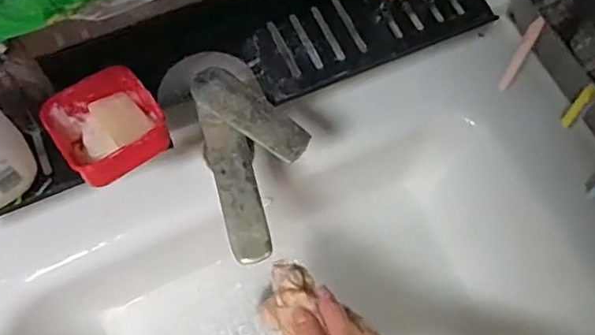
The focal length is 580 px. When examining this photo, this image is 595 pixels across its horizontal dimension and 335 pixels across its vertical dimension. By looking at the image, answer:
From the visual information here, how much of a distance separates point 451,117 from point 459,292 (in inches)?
8.96

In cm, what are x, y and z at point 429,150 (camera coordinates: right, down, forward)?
(17.1, -2.2, 74.9)

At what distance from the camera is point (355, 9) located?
23.19 inches

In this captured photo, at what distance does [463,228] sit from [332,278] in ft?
0.595

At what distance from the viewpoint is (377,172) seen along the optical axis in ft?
2.487

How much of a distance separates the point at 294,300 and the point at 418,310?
30.2 cm

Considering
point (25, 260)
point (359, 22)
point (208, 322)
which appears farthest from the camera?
point (208, 322)

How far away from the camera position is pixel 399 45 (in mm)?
574

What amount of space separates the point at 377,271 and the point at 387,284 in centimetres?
2.1

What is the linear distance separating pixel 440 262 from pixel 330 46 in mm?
345

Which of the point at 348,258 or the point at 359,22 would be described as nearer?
the point at 359,22

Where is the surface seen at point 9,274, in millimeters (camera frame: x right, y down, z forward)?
(-320, 119, 657)

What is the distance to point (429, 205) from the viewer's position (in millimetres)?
761

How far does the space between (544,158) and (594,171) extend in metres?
0.058

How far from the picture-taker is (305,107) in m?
0.729

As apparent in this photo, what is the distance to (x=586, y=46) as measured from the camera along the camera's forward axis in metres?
0.472

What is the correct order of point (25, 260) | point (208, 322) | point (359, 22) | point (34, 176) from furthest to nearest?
point (208, 322) → point (25, 260) → point (359, 22) → point (34, 176)

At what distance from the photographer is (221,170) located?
534 mm

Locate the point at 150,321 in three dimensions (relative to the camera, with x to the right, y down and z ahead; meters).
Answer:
(-0.186, 0.195, 0.742)

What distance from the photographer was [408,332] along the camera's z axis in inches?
29.95

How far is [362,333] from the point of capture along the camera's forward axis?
49.9 centimetres

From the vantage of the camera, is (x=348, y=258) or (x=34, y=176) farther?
(x=348, y=258)

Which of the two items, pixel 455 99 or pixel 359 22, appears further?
pixel 455 99
